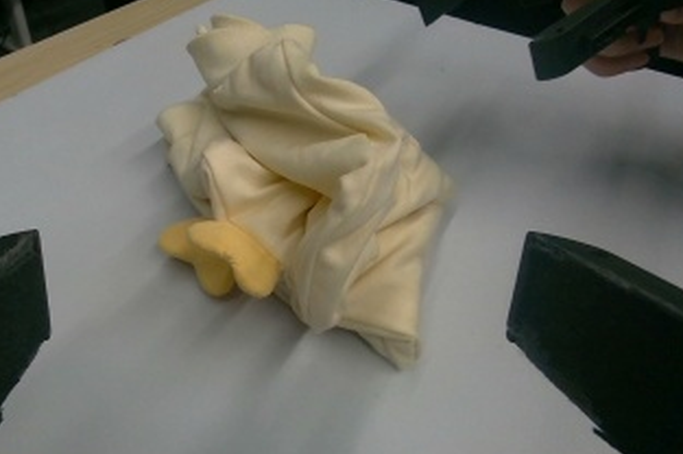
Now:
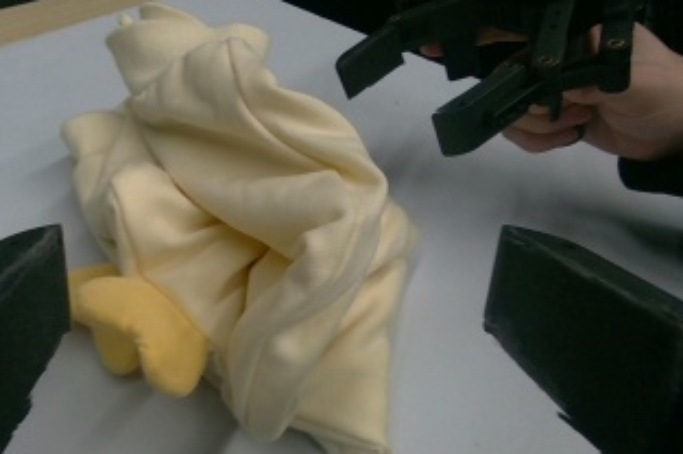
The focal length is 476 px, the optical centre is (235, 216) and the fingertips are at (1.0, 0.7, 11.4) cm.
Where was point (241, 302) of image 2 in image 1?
[301, 235]
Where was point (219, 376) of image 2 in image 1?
[289, 292]
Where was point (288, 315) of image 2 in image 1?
[331, 233]
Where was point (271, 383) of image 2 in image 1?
[323, 281]
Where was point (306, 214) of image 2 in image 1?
[342, 165]
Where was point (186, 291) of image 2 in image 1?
[262, 229]
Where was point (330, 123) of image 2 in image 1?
[361, 99]
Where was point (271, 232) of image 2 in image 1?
[319, 181]
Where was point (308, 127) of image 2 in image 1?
[344, 104]
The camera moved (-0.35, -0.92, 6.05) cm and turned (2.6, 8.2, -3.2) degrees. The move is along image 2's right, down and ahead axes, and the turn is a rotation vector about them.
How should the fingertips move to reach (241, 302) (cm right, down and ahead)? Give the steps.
Match in image 1: (301, 235)
Lens distortion: small
With the camera's turn undone = (301, 235) rotated by (-2.6, -8.2, 3.2) degrees = (231, 258)
Shift in y = 258 − 302 = -44 px
Pixels from centre = 258 − 216 = 42 px
Depth = (focal length × move down − pixels from centre × move ahead) ÷ shift = (476 × (-0.92) − 42 × 6.05) ÷ (-44) = (-437.92 − 254.1) ÷ (-44) = -692.02 ÷ (-44) = 15.7 cm
Right of the camera = (x − centre x) × depth ÷ focal length = (241 − 235) × 15.7 ÷ 476 = 0.2 cm
Down from the camera = (y − centre y) × depth ÷ focal length = (302 − 216) × 15.7 ÷ 476 = 2.8 cm
Offset = (right, down, depth) − fingertips = (0.2, 2.8, 15.7) − (1.0, 0.7, 11.4) = (-0.8, 2.1, 4.3) cm
Would closing now pinch that exact spot? no
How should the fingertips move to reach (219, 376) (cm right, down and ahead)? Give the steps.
Match in image 1: (289, 292)
Lens distortion: small
With the camera's turn undone = (289, 292) rotated by (-2.6, -8.2, 3.2) degrees = (216, 315)
Shift in y = 315 − 376 = -61 px
Pixels from centre = 315 − 216 = 99 px
Depth = (focal length × move down − pixels from centre × move ahead) ÷ shift = (476 × (-0.92) − 99 × 6.05) ÷ (-61) = (-437.92 − 598.95) ÷ (-61) = -1036.87 ÷ (-61) = 17.0 cm
Right of the camera = (x − centre x) × depth ÷ focal length = (219 − 235) × 17.0 ÷ 476 = -0.6 cm
Down from the camera = (y − centre y) × depth ÷ focal length = (376 − 216) × 17.0 ÷ 476 = 5.7 cm
Offset = (right, down, depth) − fingertips = (-0.6, 5.7, 17.0) − (1.0, 0.7, 11.4) = (-1.6, 5.0, 5.6) cm
Would closing now pinch that exact spot? no
